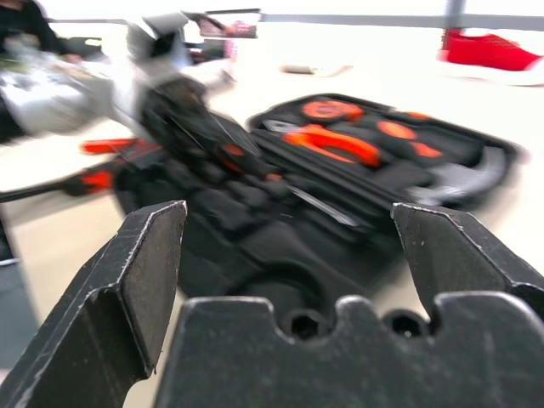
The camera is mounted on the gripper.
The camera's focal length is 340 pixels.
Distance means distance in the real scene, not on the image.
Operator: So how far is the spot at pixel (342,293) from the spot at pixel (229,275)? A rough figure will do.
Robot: 7 cm.
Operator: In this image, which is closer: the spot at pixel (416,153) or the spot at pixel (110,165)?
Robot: The spot at pixel (416,153).
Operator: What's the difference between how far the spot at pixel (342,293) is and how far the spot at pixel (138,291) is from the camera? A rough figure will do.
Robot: 11 cm.
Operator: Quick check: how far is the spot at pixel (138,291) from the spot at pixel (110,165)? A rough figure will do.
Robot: 32 cm.
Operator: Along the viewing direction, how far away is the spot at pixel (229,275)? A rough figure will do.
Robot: 20 cm.
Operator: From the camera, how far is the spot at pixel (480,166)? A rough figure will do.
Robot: 28 cm.
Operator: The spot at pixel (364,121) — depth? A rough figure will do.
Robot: 35 cm.
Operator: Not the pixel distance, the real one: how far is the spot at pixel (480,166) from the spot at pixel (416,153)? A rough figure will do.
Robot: 5 cm.
